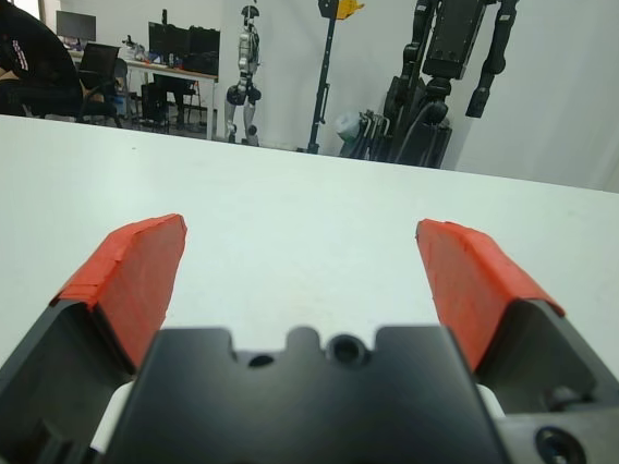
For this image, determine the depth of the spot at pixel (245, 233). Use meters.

0.29 metres

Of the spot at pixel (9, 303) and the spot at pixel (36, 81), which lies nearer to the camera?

the spot at pixel (9, 303)

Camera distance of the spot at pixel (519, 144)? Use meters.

2.74 metres

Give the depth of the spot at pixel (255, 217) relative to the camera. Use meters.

0.34 metres

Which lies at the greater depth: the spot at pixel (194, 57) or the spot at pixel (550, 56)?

the spot at pixel (194, 57)

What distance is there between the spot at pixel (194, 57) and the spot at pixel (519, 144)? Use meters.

2.80 metres

